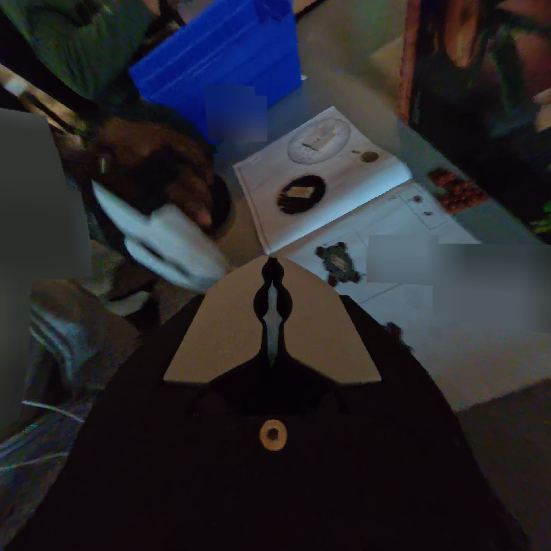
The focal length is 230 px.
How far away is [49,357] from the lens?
0.206m

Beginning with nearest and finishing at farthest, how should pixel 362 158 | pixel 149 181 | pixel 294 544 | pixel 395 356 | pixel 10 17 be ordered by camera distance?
pixel 294 544, pixel 395 356, pixel 149 181, pixel 362 158, pixel 10 17

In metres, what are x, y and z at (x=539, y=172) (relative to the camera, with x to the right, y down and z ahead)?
(0.181, -0.071, 0.159)

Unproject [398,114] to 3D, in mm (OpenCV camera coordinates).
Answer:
(154, -202, 290)

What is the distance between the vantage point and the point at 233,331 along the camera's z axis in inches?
3.08

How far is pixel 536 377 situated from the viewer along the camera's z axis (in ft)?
0.495

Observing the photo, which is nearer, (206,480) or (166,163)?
(206,480)

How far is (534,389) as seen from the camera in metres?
0.149

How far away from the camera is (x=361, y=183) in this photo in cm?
25.6

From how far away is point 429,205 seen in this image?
0.225 meters

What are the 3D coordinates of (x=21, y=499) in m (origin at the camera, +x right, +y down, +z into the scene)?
(-0.181, 0.160, 0.165)

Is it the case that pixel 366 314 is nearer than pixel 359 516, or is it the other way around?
pixel 359 516

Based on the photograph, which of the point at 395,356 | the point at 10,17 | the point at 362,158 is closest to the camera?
the point at 395,356

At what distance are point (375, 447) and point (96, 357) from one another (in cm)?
29.5

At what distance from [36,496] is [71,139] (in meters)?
0.250

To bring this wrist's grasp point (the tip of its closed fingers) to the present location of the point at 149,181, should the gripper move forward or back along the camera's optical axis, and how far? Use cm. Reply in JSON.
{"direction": "back", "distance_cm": 1.8}

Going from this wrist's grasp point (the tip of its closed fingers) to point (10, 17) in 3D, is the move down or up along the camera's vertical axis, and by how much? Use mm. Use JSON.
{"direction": "up", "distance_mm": 609}

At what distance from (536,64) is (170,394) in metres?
0.249

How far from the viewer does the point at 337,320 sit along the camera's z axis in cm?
8.3

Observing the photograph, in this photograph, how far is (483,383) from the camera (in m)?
0.159

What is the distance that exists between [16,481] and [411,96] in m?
0.485

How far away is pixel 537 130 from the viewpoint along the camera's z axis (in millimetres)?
150

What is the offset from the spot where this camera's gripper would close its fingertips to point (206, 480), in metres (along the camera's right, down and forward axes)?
(-0.011, 0.049, -0.100)

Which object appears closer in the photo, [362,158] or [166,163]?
[166,163]

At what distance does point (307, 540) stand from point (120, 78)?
105.1 cm

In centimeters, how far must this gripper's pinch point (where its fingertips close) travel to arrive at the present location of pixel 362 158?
21.5
